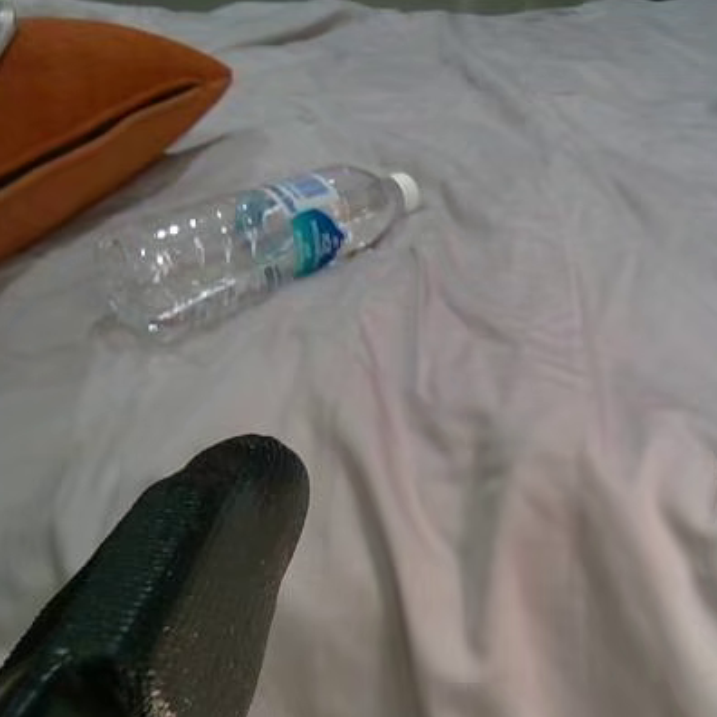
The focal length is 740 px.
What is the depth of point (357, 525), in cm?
27.7
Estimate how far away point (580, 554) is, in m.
0.258
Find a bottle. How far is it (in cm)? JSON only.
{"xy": [252, 241], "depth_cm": 41.2}
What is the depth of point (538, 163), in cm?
53.7
